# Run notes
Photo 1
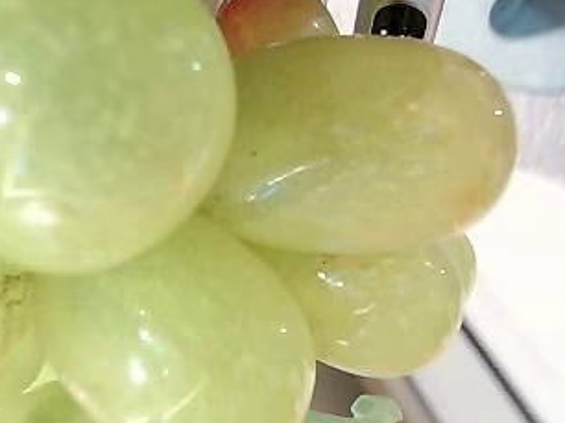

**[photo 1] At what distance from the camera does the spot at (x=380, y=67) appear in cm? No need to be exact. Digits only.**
7

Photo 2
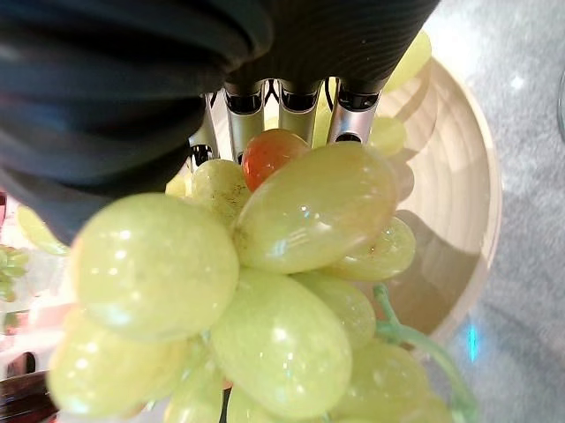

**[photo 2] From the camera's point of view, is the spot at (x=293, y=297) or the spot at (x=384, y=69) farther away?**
spot at (x=384, y=69)

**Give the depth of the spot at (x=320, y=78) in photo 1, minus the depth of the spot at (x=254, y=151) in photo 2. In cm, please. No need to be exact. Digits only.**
-3

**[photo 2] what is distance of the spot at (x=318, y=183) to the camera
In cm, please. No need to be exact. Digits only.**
6

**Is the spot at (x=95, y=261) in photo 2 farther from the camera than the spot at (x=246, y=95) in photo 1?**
no

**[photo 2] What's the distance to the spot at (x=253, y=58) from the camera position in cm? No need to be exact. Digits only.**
7

